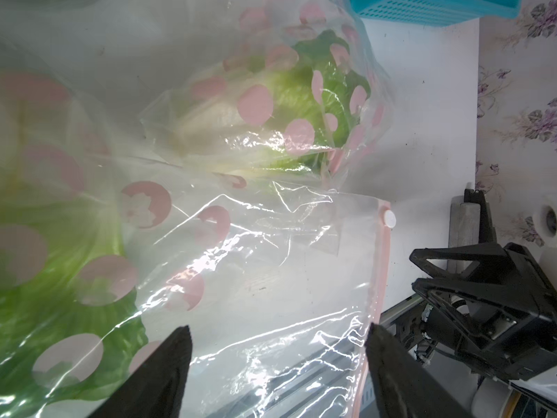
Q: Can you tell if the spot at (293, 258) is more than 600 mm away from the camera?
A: No.
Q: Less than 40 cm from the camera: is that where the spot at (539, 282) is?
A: Yes.
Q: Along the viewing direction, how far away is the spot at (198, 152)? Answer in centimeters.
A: About 15.7 cm.
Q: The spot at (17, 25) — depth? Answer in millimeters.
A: About 167 mm.
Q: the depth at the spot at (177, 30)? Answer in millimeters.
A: About 217 mm.
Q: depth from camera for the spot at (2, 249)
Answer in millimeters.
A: About 105 mm.
